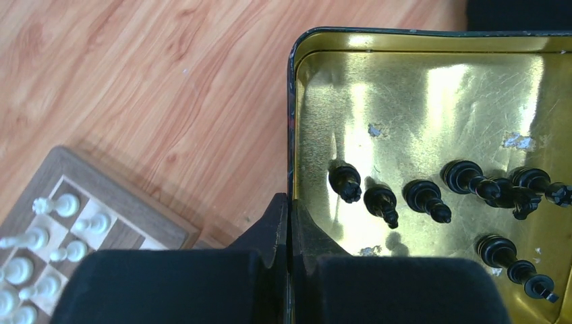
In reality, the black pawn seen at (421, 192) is 0.7 in wide.
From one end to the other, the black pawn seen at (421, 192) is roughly 1.0 in.
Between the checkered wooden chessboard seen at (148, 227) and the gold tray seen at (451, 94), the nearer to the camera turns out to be the gold tray.
